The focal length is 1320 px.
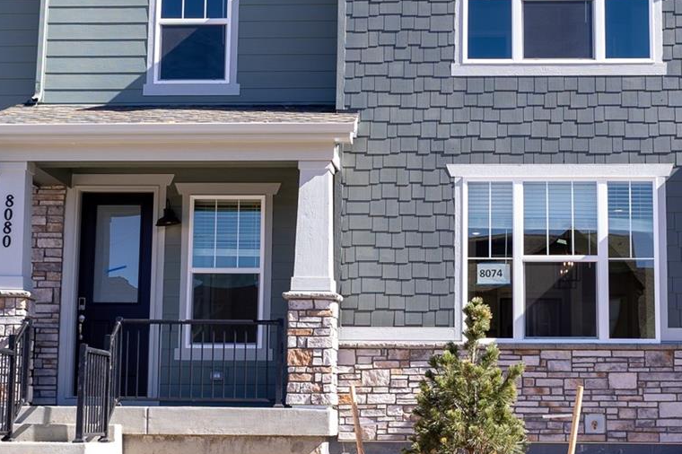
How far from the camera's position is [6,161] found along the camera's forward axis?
13.0m

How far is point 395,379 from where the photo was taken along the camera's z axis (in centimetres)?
1276

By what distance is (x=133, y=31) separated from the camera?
14285mm

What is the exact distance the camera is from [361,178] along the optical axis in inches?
515

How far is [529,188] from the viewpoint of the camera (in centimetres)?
1298

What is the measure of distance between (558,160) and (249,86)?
11.2 ft

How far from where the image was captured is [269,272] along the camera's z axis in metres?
13.8

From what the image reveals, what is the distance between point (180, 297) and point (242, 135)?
7.33 feet

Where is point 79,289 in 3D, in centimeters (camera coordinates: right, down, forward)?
(-278, 66, 1419)

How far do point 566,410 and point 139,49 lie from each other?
5906 mm

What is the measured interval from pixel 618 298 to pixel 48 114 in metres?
6.00

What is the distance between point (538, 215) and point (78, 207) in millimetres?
4913

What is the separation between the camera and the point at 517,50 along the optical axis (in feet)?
43.2

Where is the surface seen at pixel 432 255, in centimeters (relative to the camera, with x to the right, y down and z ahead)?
(89, 28, 1291)

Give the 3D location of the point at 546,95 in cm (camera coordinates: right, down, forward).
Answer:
(206, -131, 1308)

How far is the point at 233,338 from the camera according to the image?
1383 centimetres

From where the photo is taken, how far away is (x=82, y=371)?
11.6 m

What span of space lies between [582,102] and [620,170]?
781mm
